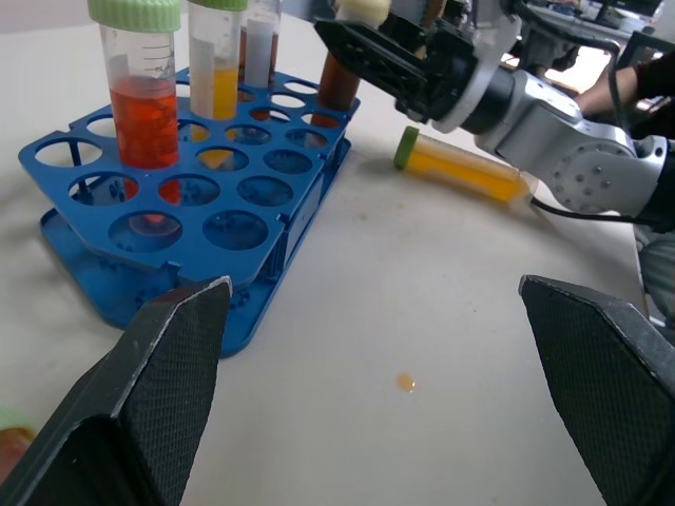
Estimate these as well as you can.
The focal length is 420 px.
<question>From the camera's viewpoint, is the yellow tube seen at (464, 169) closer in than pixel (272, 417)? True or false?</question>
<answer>False.</answer>
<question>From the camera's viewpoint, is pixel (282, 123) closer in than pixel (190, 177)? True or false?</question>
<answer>False.</answer>
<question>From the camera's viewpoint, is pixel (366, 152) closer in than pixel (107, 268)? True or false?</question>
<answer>False.</answer>
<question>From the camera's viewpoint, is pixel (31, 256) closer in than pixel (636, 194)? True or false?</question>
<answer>True.</answer>
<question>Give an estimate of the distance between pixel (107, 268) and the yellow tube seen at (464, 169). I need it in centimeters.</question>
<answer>Approximately 26.9 cm.</answer>
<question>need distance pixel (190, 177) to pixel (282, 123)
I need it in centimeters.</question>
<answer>Approximately 10.5 cm.</answer>
